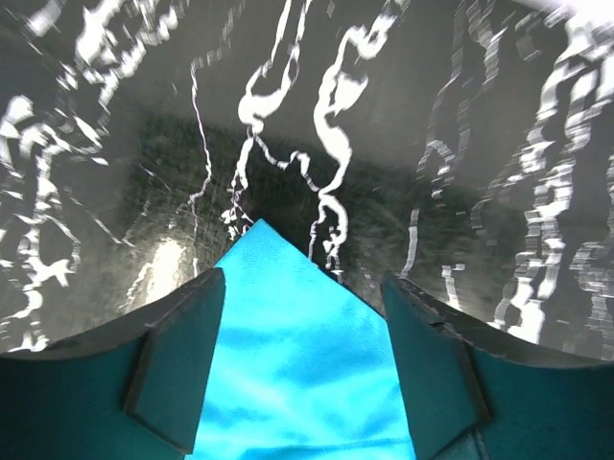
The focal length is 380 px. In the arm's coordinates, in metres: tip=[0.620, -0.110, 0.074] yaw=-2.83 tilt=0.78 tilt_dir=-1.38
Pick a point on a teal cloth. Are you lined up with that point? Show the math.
Teal cloth: pixel (303, 383)
Going straight down, the gripper lands at: (292, 258)
Gap right in the image: about 0.006 m
Gap up in the image: about -0.071 m
Image right, in the arm's axes = (cos(yaw), sin(yaw)) = (cos(-2.83), sin(-2.83)) = (-0.952, -0.307)
Image up, in the arm's axes = (-sin(yaw), cos(yaw)) = (0.307, -0.952)
Move = gap right * image right + gap up * image up = 0.006 * (-0.952, -0.307) + (-0.071) * (0.307, -0.952) = (-0.028, 0.066) m
Target = tip + move = (0.620, -0.110) + (-0.028, 0.066) = (0.592, -0.044) m
Length of the move = sqrt((-0.028)^2 + 0.066^2) = 0.072 m
Lined up (within 0.02 m)? 0.072 >= 0.02, so no
